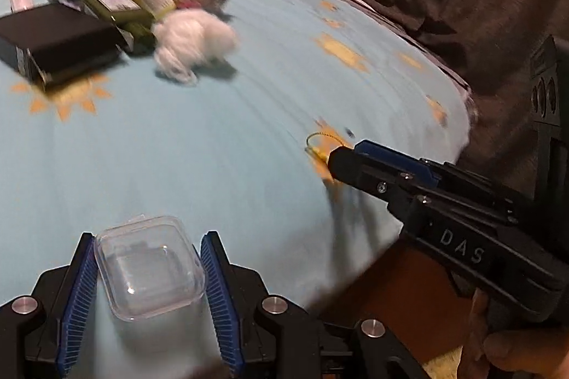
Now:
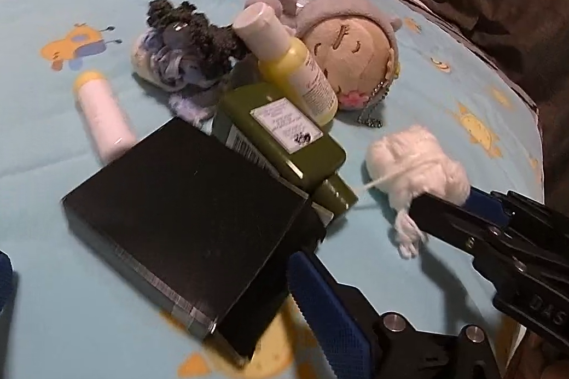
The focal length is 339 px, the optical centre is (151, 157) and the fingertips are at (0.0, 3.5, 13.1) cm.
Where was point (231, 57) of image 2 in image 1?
out of view
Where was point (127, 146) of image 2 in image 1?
[26, 9]
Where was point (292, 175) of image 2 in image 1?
[109, 19]
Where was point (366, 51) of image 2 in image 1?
out of view
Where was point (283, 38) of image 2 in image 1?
out of view
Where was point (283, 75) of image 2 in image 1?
out of view
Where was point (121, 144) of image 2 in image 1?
[24, 8]
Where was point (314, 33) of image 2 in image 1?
out of view
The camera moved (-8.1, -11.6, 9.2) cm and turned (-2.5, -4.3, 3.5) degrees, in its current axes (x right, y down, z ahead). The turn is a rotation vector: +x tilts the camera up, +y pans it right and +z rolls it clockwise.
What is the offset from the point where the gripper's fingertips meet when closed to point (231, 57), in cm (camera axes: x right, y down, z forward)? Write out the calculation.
Same point in image 1: out of view, so can't triangulate
Depth: about 17.2 cm
Right of the camera: about 4.2 cm
Down from the camera: about -5.4 cm
Offset = (right, down, depth) - fingertips = (4.2, -5.4, 17.2) - (0.0, 3.5, 13.1) = (4.2, -8.9, 4.1) cm
Between the fingers? no
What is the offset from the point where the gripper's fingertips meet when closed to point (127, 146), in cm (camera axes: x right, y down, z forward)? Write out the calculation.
Same point in image 1: (26, 9)
Lens distortion: too large to triangulate
Depth: about 14.9 cm
Right of the camera = (x - centre x) * depth / focal length = (127 - 151) * 14.9 / 339 = -1.1 cm
Down from the camera = (y - centre y) * depth / focal length = (146 - 157) * 14.9 / 339 = -0.5 cm
Offset = (right, down, depth) - fingertips = (-1.1, -0.5, 14.9) - (0.0, 3.5, 13.1) = (-1.1, -4.0, 1.8) cm
Between the fingers? no
